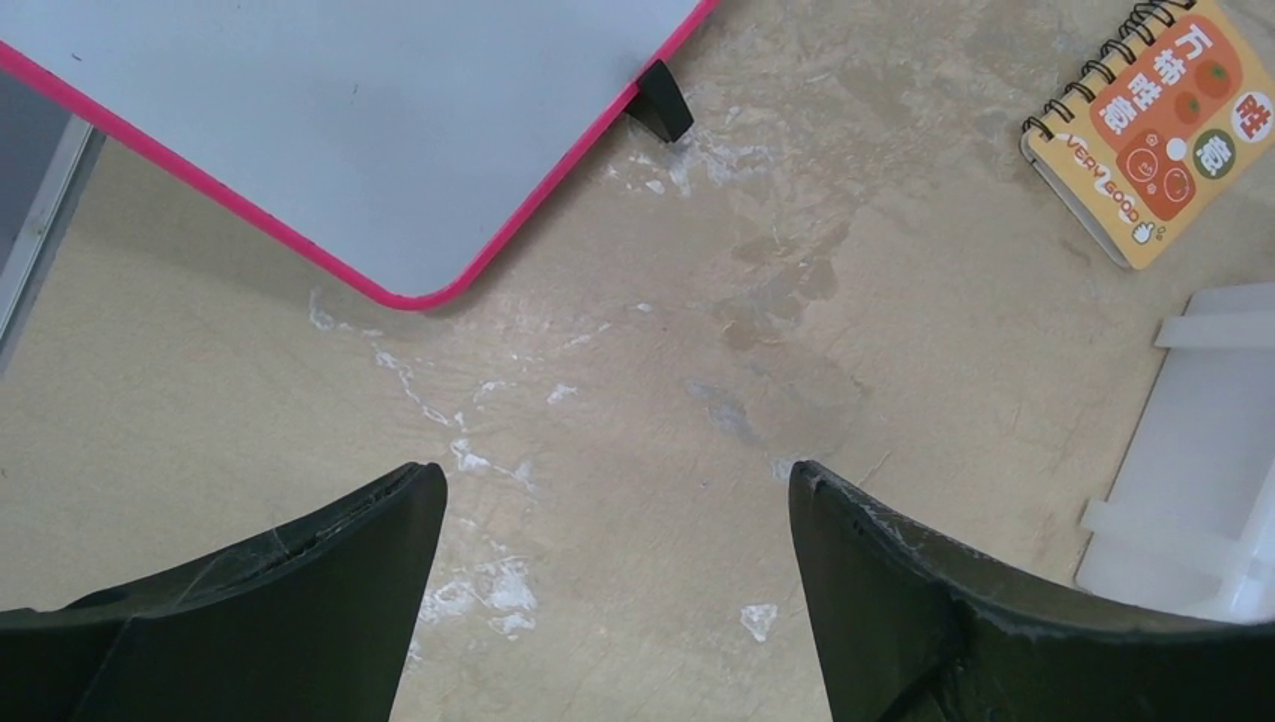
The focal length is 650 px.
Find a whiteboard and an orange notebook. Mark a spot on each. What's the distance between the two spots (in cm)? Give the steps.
Whiteboard: at (382, 124), depth: about 20.8 cm
Orange notebook: at (1153, 131), depth: about 28.1 cm
Gap in the image plane: about 31.0 cm
Depth gap = 28.1 - 20.8 = 7.3 cm
Total distance = sqrt(gap in the image plane^2 + depth gap^2) = sqrt(31.0^2 + 7.3^2) = 31.8 cm
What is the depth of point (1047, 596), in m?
0.07
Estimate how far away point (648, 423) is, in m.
0.28
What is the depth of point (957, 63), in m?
0.29
